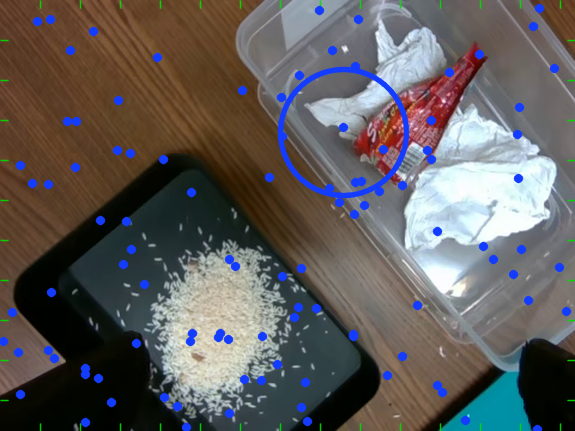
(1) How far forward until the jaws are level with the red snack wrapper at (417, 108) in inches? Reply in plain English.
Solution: Close to 10.8 inches.
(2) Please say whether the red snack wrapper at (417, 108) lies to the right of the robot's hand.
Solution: Yes.
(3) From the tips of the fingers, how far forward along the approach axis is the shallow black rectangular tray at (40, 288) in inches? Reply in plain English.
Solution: 7.7 inches or so.
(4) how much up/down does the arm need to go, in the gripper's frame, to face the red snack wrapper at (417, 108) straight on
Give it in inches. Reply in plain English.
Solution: Jog 0.3 inches up.
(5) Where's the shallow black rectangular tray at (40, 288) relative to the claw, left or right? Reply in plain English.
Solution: Left, no doubt.
